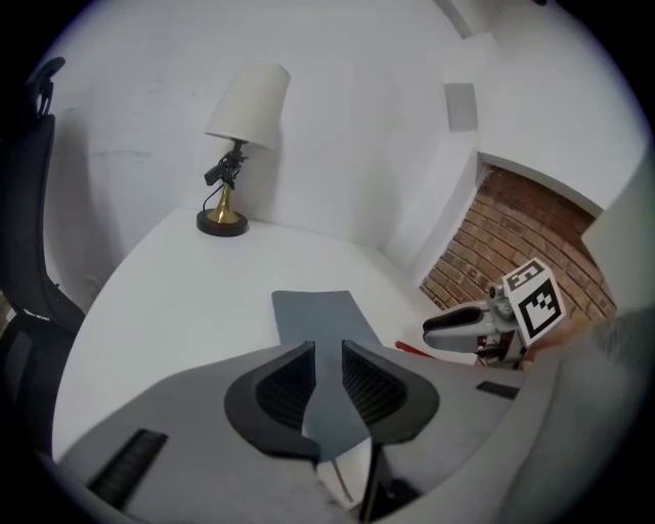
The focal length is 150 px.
How far is the lamp @ (239, 134) located from the surface at (237, 302)?
1) 125.6 centimeters
2) 29.4 centimeters
3) 47.7 centimeters
4) 77.4 centimeters
-> 2) 29.4 centimeters
Estimate, in the real 3D scene, the distance from the surface at (223, 294) to the surface at (438, 344).
1) 54.8 centimeters
2) 31.9 centimeters
-> 2) 31.9 centimeters
How much distance separates the camera from the surface at (223, 294)?
1) 55.3 centimeters
2) 91.2 centimeters
3) 20.3 centimeters
4) 33.5 centimeters
-> 3) 20.3 centimeters
How far is the surface at (211, 170) from where the picture was taken?
1) 41.8 centimeters
2) 24.7 centimeters
-> 2) 24.7 centimeters
